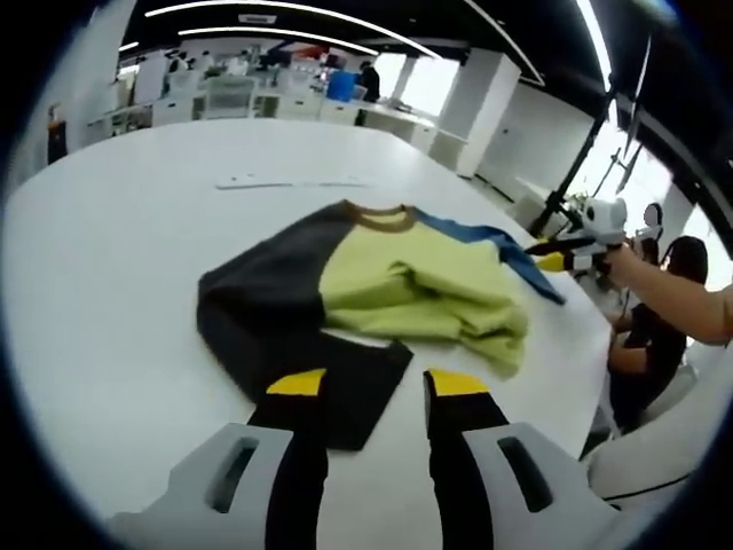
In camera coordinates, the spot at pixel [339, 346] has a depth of 19.3 centimeters.
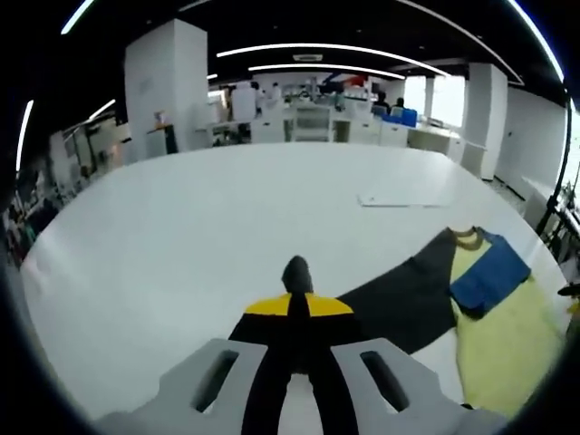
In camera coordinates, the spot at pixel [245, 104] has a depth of 192.2 centimeters.
